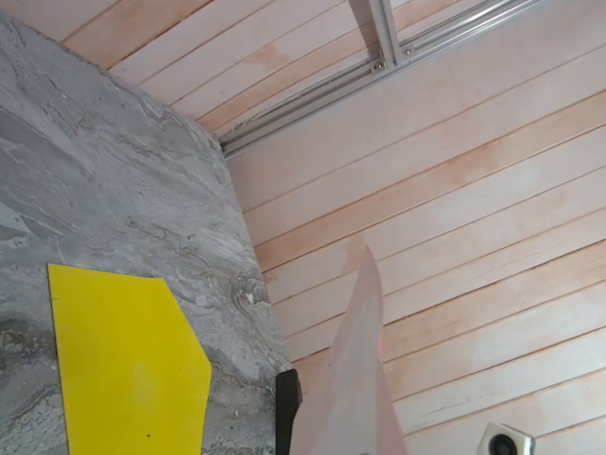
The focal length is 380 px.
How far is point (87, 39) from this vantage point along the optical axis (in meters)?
0.547

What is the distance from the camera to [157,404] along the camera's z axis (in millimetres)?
420

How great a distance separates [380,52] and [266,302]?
1.633 ft

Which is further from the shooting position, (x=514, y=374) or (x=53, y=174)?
(x=514, y=374)

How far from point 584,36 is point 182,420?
0.873 meters

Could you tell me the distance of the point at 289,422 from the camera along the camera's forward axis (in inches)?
22.96

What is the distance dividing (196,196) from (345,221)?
0.287 m

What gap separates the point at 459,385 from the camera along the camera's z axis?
677 mm

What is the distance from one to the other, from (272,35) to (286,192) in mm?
285

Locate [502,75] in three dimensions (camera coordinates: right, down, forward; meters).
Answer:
(0.388, -0.276, 0.694)

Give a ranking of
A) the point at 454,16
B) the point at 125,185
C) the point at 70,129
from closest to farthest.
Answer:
the point at 70,129 < the point at 125,185 < the point at 454,16

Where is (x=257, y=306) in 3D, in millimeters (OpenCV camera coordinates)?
(-73, 133, 690)

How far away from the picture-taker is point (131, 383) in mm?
406

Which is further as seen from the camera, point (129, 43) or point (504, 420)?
point (504, 420)

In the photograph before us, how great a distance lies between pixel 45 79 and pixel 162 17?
161mm

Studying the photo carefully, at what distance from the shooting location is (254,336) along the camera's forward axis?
2.103 ft

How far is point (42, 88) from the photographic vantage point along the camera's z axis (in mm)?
470

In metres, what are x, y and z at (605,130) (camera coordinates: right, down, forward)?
(0.563, -0.170, 0.622)

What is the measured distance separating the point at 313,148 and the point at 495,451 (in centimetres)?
64.3

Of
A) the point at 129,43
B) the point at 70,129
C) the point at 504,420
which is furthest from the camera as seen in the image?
the point at 504,420

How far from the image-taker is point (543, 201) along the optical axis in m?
0.651

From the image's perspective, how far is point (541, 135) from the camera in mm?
661

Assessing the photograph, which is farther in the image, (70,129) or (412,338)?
(412,338)
